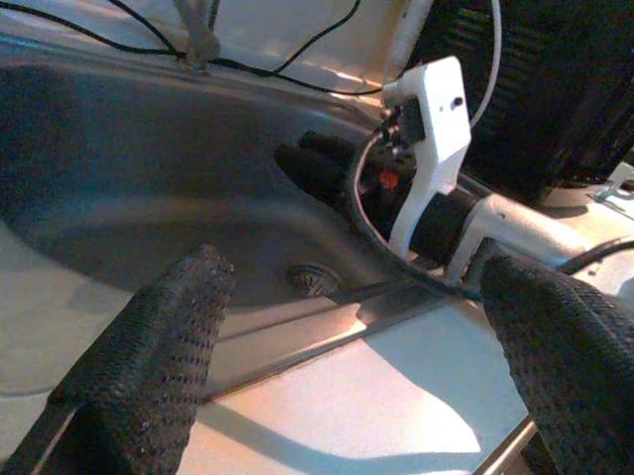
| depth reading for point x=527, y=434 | 17.1 centimetres. |
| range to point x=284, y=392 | 14.7 centimetres. |
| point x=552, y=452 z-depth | 7.2 centimetres. |
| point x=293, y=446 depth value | 13.2 centimetres. |
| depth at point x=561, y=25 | 45.2 centimetres. |
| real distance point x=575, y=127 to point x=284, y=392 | 48.0 centimetres. |
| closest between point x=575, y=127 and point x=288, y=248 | Point x=575, y=127. |
